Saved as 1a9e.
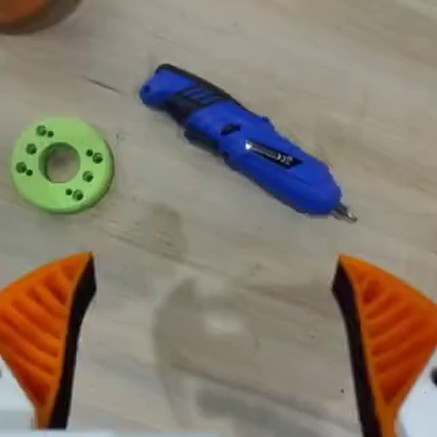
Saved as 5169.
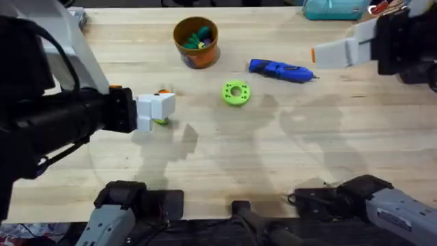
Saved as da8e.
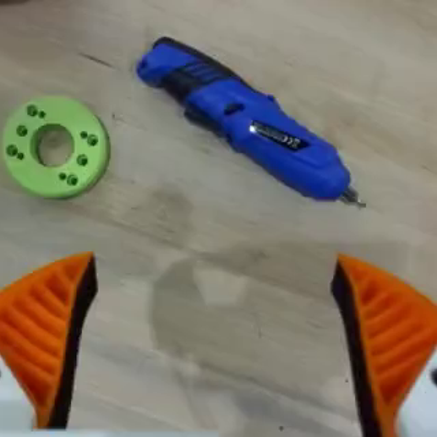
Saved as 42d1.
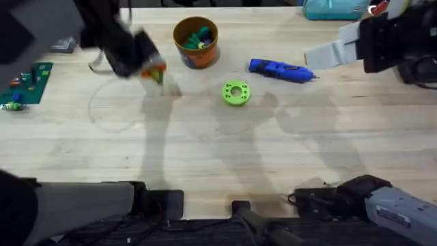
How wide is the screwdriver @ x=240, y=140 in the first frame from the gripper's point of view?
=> 52mm
